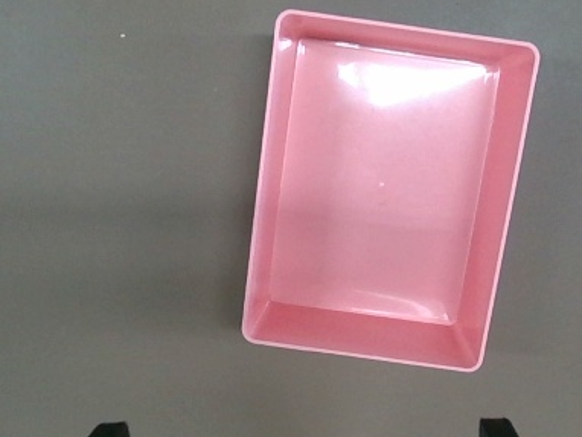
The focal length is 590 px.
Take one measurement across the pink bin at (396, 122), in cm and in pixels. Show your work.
True span ≈ 32.4 cm
Edges: (363, 356), (409, 27)
Span in the image = √((409 − 363)² + (356 − 27)²) = 332 px
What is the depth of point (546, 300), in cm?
67.3
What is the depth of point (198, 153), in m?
0.652
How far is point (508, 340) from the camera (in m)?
0.683
